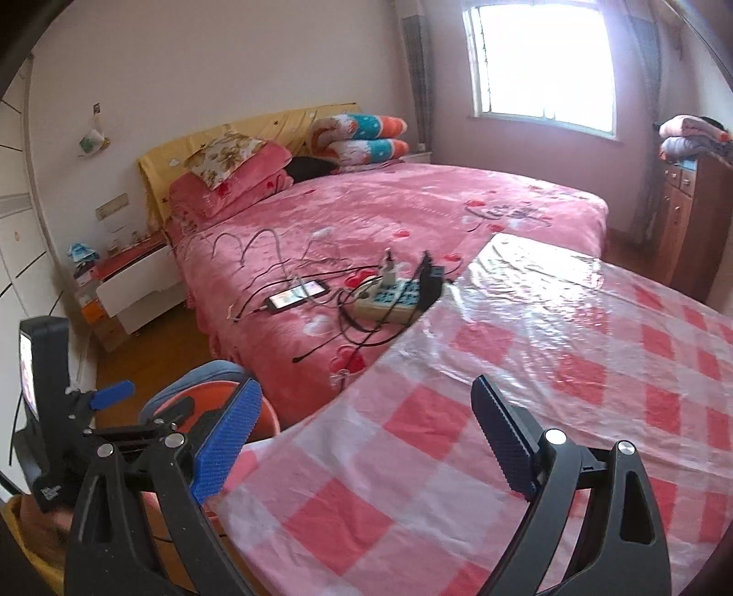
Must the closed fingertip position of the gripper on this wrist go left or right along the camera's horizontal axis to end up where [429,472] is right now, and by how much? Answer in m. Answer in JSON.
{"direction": "right", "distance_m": 0.041}

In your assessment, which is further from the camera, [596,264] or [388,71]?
[388,71]

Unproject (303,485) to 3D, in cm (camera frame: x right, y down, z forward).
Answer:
(-4.8, 13.4, 17.3)

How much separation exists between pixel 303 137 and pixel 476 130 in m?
1.654

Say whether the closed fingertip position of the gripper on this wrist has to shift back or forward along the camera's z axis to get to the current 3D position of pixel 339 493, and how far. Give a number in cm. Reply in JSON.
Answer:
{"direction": "forward", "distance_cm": 3.8}

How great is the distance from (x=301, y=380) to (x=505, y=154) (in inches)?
107.50

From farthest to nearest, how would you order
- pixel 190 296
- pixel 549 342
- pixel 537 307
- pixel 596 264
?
pixel 190 296, pixel 596 264, pixel 537 307, pixel 549 342

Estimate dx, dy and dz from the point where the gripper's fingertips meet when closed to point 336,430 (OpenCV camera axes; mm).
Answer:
(-28, 66, 82)

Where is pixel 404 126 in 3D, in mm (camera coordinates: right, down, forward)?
(283, -1431, 1947)

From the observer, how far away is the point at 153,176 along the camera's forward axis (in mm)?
1256

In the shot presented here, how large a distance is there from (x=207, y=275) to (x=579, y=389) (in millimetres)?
937

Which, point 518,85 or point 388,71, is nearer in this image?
point 518,85

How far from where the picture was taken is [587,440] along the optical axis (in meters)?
0.159

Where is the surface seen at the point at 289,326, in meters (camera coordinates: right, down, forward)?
(-0.143, 0.040, 0.490)

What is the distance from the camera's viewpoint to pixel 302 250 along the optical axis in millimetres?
790

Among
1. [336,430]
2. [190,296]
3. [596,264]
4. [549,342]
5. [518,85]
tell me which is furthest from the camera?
[518,85]

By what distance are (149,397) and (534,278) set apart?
4.758 feet

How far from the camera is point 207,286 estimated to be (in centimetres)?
76.1

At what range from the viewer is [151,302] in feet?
4.244

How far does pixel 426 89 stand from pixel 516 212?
2.345m

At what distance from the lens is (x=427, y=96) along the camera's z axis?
2.294 m

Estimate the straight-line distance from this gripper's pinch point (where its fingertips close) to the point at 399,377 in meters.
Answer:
0.129

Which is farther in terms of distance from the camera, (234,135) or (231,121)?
(231,121)

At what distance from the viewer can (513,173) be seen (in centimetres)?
222.5

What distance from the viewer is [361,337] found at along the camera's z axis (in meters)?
0.439

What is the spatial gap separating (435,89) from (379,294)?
9.563 feet

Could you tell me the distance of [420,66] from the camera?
2.096 metres
